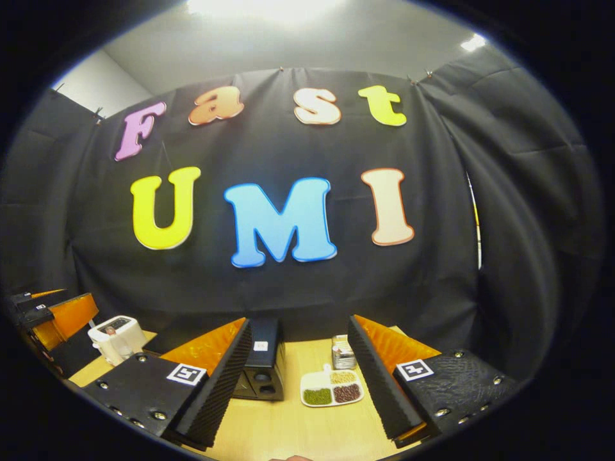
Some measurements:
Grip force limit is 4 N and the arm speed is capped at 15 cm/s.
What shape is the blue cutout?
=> A letter M
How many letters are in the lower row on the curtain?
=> Three
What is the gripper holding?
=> Nothing
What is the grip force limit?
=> 4 N
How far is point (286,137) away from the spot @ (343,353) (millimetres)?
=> The distance separating point (286,137) and the spot @ (343,353) is roughly 813 millimeters.
